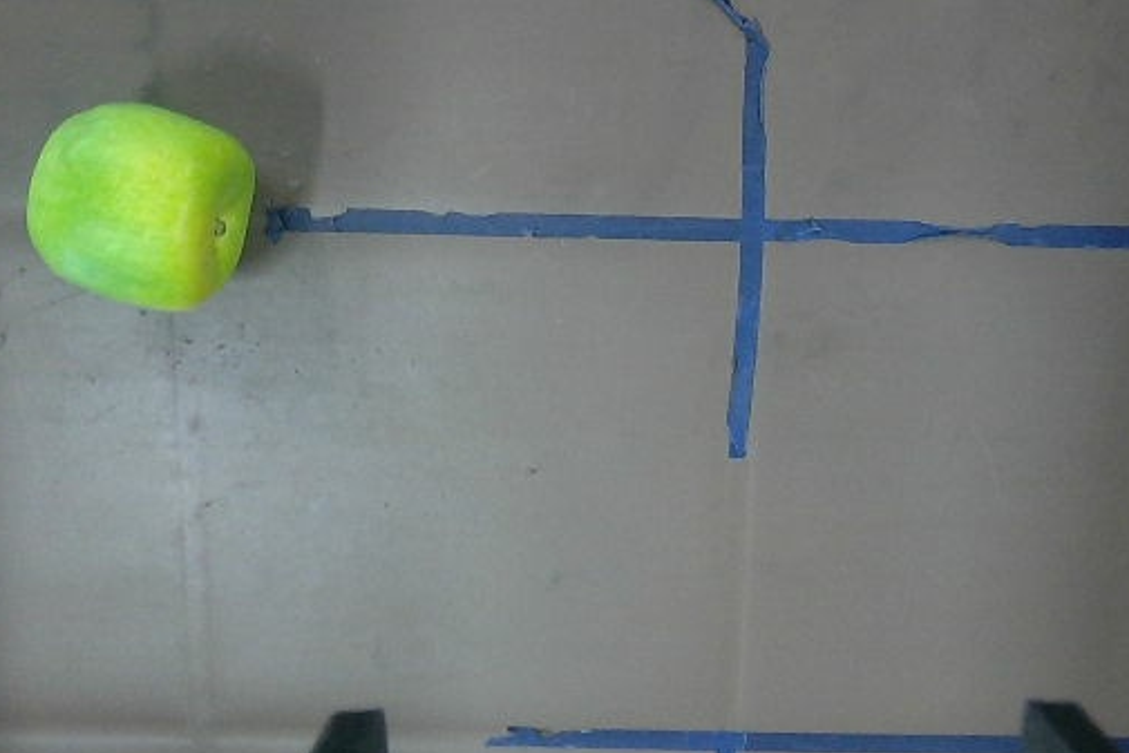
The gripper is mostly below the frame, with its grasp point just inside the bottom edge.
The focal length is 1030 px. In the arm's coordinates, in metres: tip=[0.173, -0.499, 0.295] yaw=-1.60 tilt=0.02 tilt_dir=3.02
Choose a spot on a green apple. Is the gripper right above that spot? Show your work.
Green apple: at (141, 193)
Going straight down, the gripper lands at: (653, 408)
Error right in the image ≈ -0.184 m
Error up in the image ≈ 0.096 m
Image right, in the arm's axes = (cos(yaw), sin(yaw)) = (cos(-1.60), sin(-1.60)) = (-0.029, -1.000)
Image up, in the arm's axes = (-sin(yaw), cos(yaw)) = (1.000, -0.029)
Move = error right × image right + error up × image up = -0.184 × (-0.029, -1.000) + 0.096 × (1.000, -0.029) = (0.101, 0.181) m
Target = tip + move = (0.173, -0.499) + (0.101, 0.181) = (0.274, -0.318) m
Distance to move = √(0.101² + 0.181²) = 0.207 m
Lined up (within 0.02 m)? 0.207 ≥ 0.02, so no
